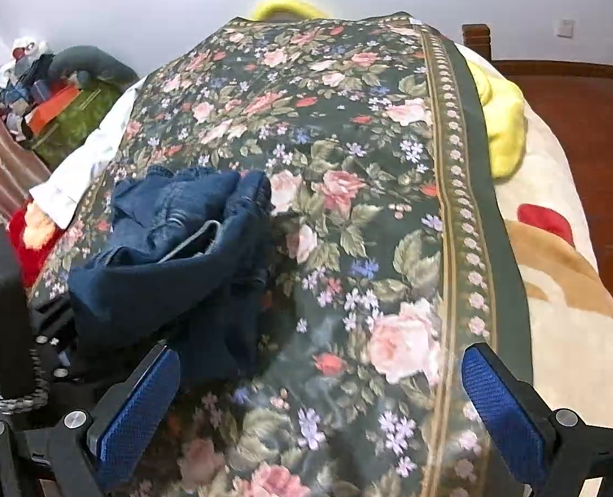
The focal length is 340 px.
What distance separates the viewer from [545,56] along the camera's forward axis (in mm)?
1094

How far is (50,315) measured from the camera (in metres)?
0.188

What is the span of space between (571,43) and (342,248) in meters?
1.686

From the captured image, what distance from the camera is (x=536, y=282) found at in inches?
8.37

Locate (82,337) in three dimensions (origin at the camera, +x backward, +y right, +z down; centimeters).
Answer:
(-15.2, -12.5, 4.9)

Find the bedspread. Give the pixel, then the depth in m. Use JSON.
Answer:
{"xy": [371, 185], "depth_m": 0.312}

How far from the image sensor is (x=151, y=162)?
0.588 meters

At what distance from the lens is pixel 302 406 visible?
0.737ft

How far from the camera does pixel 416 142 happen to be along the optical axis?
33.8 centimetres

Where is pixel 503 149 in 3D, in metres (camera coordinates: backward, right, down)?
(-0.321, 0.221, -0.112)

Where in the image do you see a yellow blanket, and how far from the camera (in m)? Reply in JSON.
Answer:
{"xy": [503, 124], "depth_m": 0.324}

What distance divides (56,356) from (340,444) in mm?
193

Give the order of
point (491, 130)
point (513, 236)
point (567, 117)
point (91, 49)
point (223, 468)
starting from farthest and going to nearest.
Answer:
point (91, 49) → point (567, 117) → point (491, 130) → point (513, 236) → point (223, 468)

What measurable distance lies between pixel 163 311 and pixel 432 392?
171mm

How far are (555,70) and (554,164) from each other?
1363mm

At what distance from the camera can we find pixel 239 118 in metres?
0.444

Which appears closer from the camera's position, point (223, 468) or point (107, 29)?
point (223, 468)

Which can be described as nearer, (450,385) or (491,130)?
(450,385)

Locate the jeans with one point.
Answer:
(175, 256)

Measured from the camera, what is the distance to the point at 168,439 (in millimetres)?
231
